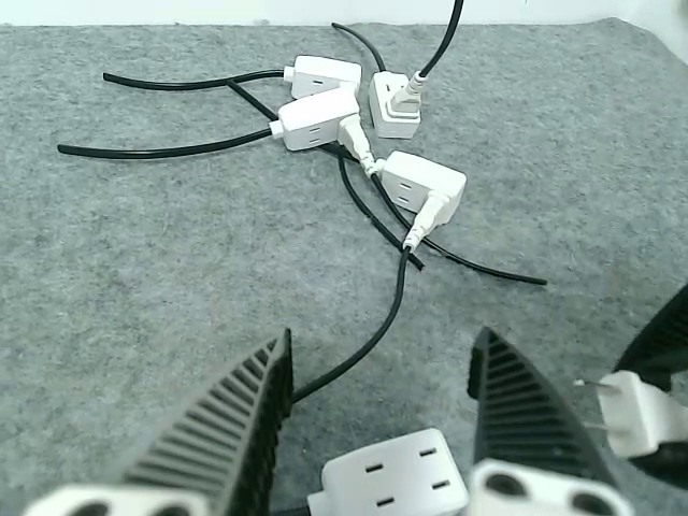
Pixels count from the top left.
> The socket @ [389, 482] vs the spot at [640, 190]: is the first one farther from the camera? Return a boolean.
False
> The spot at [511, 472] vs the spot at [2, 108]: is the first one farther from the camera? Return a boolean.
False
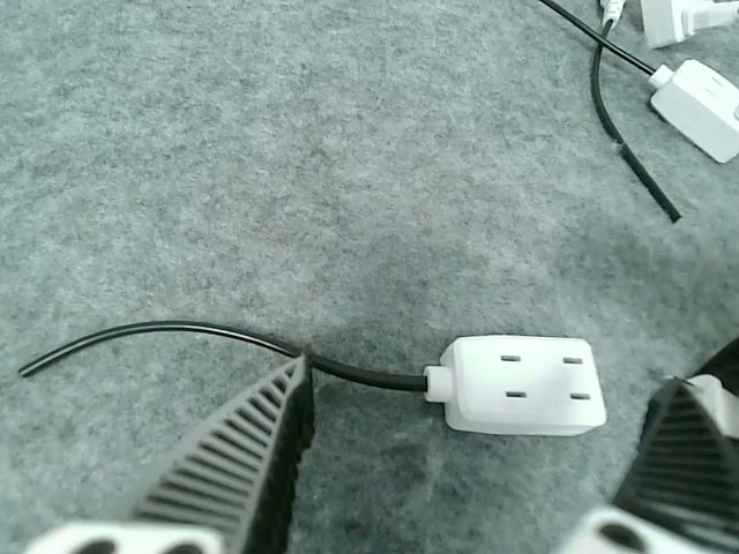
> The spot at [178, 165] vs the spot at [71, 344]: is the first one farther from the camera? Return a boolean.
True
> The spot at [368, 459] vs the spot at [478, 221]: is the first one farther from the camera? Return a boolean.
False
